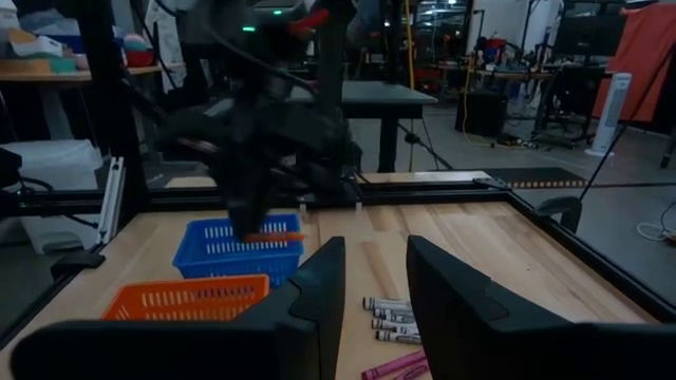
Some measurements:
What is the forward (approach-axis) distance from the jaw tips to the grey-white crayon located at x=383, y=336? Answer: Roughly 19.5 centimetres
Would you say the grey-white crayon located at x=383, y=336 is left or right of the gripper? Answer: Right
how should u move the fingers to reach the orange tray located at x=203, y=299 (side, height, depth) Answer: 16.2 centimetres left, 18.6 centimetres down, 21.1 centimetres forward
Along the gripper's pointing direction, would the magenta crayon located at x=399, y=363 lie beyond a 20 centimetres advance? Answer: Nope
Is the target, the magenta crayon located at x=399, y=363, left or right of where the fingers are? Answer: Right
